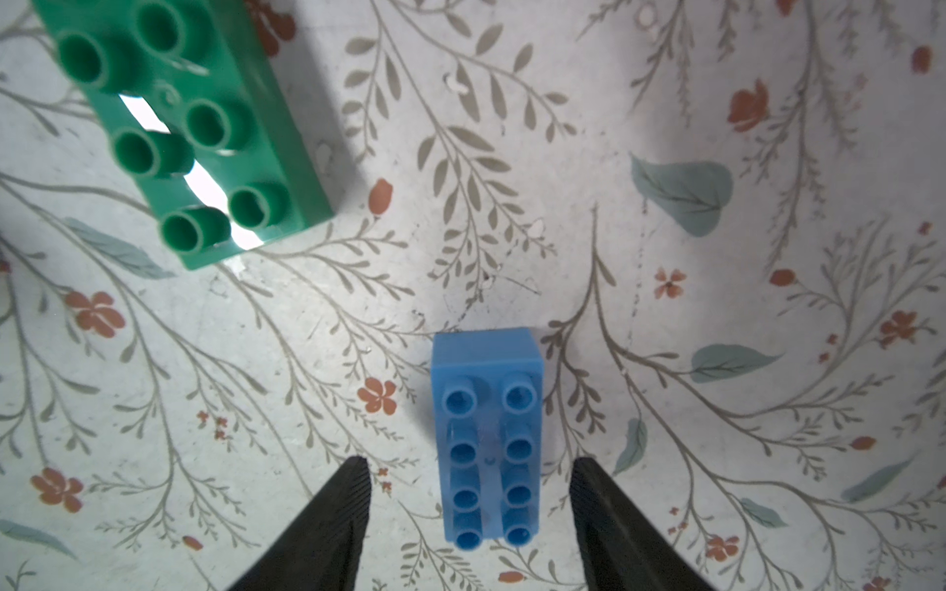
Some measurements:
**Question:** How distant is the light-blue brick from the gripper fingertips?
**Answer:** My estimate: 1.2 cm.

